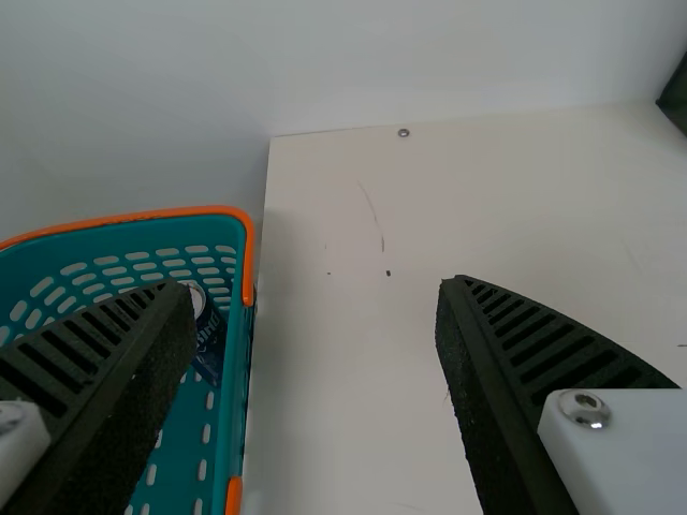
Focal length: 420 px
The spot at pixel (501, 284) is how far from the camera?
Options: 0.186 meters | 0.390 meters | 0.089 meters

0.390 meters

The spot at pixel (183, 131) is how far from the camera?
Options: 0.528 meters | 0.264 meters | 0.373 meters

0.528 meters

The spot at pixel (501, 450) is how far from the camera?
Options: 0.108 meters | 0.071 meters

0.071 meters

